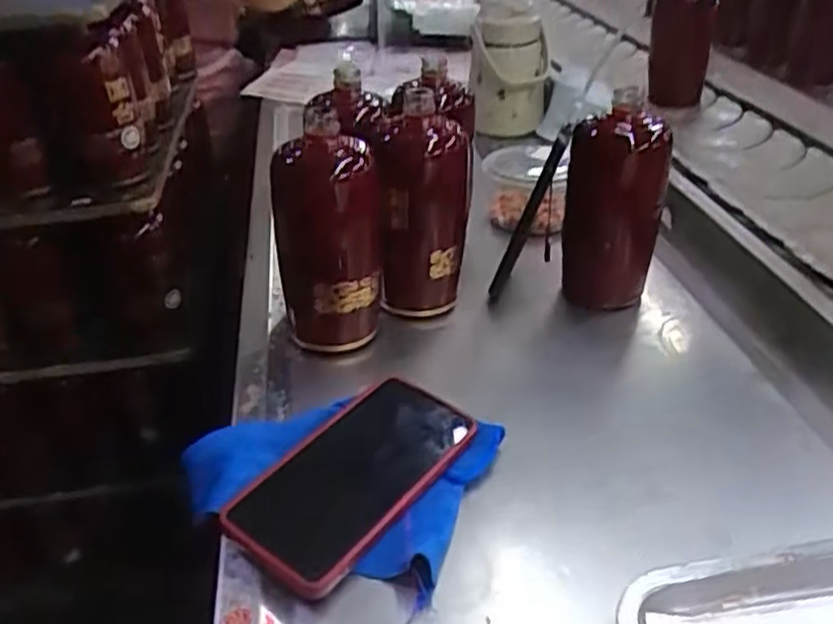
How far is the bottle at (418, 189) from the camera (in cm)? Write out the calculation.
Opposite edges: (419, 87), (428, 318)
Real span parallel to the image plane ≈ 20.5 cm
Span in pixels = √((428 − 419)² + (318 − 87)²) = 231 px
Focal length ≈ 760 px
Distance = focal length × real span ÷ span in pixels = 760 × 20.5 ÷ 231 = 67.4 cm
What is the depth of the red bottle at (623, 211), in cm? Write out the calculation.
Opposite edges: (627, 87), (605, 310)
Real span parallel to the image plane ≈ 20.4 cm
Span in pixels = √((627 − 605)² + (310 − 87)²) = 224 px
Distance = focal length × real span ÷ span in pixels = 760 × 20.4 ÷ 224 = 69.2 cm
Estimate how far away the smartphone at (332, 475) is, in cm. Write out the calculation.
Opposite edges: (428, 391), (263, 568)
Real span parallel to the image plane ≈ 15.3 cm
Span in pixels = √((428 − 263)² + (568 − 391)²) = 242 px
Distance = focal length × real span ÷ span in pixels = 760 × 15.3 ÷ 242 = 48.0 cm
